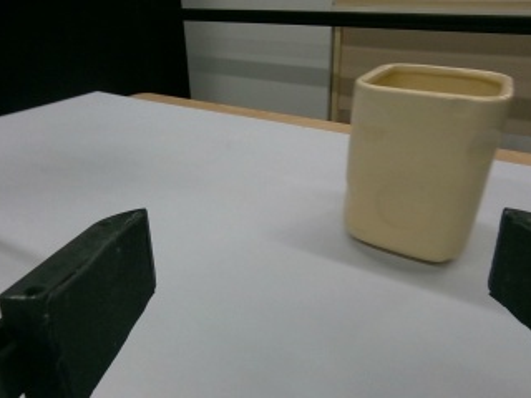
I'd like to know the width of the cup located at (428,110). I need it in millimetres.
77 millimetres
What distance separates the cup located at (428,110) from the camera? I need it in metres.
0.185 metres
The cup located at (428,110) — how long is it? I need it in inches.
5.2 inches
